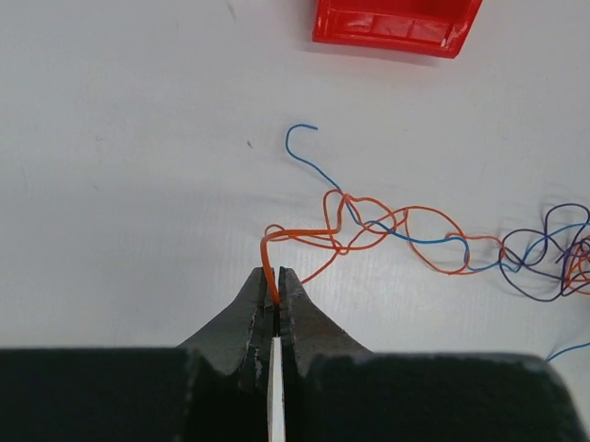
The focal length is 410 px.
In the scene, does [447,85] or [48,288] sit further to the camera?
[447,85]

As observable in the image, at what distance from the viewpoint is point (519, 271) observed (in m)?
0.354

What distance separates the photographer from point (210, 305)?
33.2 cm

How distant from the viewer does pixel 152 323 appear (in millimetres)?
327

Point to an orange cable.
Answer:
(293, 235)

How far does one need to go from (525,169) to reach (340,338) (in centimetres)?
34.3

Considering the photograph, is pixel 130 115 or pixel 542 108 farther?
pixel 542 108

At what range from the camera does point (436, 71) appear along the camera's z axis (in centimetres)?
36.1

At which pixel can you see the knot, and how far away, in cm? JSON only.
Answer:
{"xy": [580, 262], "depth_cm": 35.8}

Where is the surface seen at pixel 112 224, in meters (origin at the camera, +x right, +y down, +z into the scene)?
(-0.149, 0.003, 0.330)

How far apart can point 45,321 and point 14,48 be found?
0.228 m

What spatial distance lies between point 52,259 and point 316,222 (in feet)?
0.711

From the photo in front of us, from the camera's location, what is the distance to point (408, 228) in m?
0.349

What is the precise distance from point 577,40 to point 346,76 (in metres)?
0.214

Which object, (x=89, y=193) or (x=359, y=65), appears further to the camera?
(x=359, y=65)

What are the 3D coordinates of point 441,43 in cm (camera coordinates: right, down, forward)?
(11.5, -14.0, 32.8)

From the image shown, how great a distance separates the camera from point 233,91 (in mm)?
345

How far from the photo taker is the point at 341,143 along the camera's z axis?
35.0 centimetres

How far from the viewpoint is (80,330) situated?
1.056 feet
